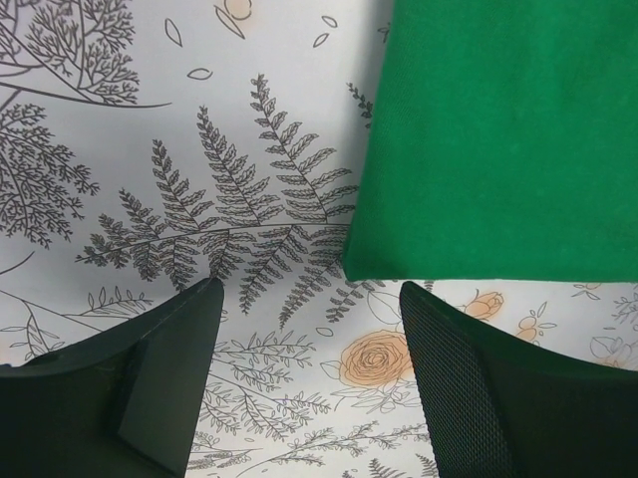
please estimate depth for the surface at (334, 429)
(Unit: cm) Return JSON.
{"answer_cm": 21.8}
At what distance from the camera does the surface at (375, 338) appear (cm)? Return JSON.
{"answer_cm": 18.4}
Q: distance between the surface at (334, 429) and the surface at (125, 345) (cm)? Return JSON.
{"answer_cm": 16.7}
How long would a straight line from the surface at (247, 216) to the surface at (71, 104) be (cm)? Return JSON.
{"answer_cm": 6.2}
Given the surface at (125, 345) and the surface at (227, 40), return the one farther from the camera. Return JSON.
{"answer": "surface at (227, 40)"}
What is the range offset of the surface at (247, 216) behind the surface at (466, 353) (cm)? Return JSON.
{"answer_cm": 5.5}
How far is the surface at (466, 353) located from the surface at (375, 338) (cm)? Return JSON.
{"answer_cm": 10.1}
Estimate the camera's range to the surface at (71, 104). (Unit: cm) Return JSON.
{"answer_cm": 11.1}
